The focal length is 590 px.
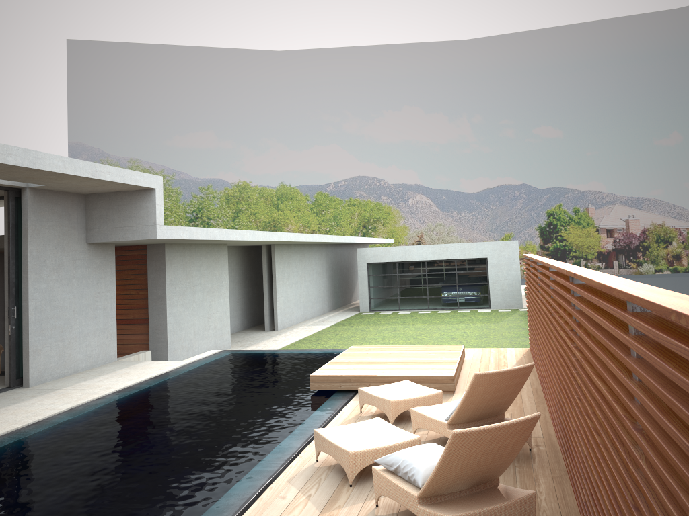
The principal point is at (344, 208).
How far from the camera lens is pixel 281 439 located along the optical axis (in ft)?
20.6

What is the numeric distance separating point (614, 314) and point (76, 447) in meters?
5.97

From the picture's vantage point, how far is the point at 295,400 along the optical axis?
797cm

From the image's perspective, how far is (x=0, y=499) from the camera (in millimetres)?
5013

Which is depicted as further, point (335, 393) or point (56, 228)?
point (56, 228)

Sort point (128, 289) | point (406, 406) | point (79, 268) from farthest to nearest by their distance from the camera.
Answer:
1. point (128, 289)
2. point (79, 268)
3. point (406, 406)

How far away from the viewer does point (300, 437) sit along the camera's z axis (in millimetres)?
6317

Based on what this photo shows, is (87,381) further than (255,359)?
No

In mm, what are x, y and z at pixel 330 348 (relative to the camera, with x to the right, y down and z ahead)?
(-371, 3780, 16009)

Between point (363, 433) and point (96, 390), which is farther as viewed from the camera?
point (96, 390)

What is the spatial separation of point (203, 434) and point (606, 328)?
522 centimetres

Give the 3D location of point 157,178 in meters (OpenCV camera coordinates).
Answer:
(-3.45, -0.55, 10.97)

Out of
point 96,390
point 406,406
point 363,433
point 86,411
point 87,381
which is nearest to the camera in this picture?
point 363,433

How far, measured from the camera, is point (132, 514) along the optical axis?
4593 mm

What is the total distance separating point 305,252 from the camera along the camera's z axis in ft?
78.2

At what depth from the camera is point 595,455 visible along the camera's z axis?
11.1ft

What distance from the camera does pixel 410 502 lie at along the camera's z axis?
4.05m

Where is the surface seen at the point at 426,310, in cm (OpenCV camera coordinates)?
(347, 433, 2523)

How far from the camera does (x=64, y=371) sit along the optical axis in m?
10.4

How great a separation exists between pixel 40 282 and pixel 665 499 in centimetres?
1022

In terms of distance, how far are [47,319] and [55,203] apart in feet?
6.58

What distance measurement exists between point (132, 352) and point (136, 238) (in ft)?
14.7

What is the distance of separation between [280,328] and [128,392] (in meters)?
11.8
